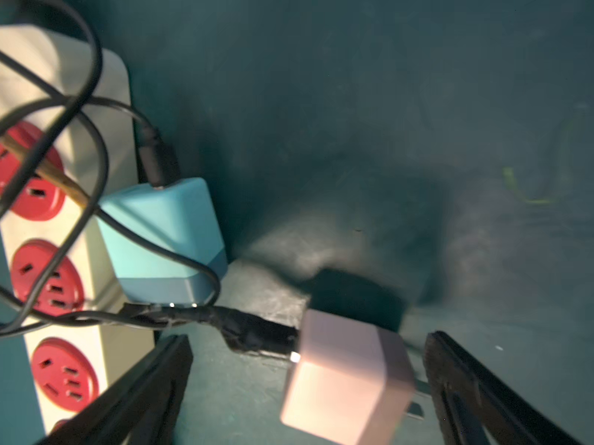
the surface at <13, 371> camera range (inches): 7.7
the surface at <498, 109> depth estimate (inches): 3.3
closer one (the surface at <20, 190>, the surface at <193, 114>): surface at <20, 190>
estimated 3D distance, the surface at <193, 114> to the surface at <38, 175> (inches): 2.6
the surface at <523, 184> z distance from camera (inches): 3.5
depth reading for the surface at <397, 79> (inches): 3.5
